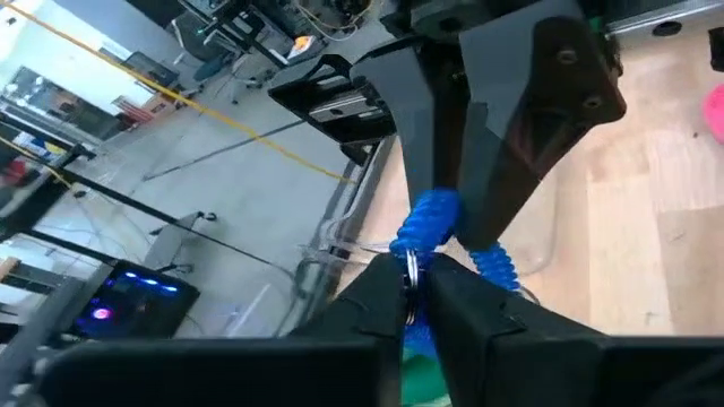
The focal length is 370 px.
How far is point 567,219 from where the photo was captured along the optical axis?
0.31 metres

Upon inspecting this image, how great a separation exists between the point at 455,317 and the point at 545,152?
75 millimetres

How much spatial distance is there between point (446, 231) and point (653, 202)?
261mm

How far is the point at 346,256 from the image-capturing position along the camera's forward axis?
1.573ft

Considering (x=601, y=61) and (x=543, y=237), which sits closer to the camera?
(x=601, y=61)

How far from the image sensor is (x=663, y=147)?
29.7cm

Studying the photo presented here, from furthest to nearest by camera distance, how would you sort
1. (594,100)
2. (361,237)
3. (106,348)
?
(361,237) → (594,100) → (106,348)

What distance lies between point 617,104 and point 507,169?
4.6cm

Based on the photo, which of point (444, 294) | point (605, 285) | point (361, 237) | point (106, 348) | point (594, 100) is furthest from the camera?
point (361, 237)

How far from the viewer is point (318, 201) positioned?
78.07 inches

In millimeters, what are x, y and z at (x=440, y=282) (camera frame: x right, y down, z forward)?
(17, 17, 83)

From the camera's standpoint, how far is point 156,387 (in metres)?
0.04

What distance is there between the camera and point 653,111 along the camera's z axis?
0.32m

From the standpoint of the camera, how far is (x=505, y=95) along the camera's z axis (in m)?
0.11

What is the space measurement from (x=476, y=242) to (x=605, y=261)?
0.729 ft

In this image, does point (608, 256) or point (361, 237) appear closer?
point (608, 256)

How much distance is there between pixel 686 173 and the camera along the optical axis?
276 millimetres

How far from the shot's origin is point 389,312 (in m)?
0.07

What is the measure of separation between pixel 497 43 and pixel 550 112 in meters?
0.03

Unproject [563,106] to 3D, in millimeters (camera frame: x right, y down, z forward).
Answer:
(67, -34, 123)

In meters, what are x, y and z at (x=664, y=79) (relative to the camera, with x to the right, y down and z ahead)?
(0.271, -0.115, 0.328)

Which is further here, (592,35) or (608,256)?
(608,256)

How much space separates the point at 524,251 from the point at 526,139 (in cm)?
23.4
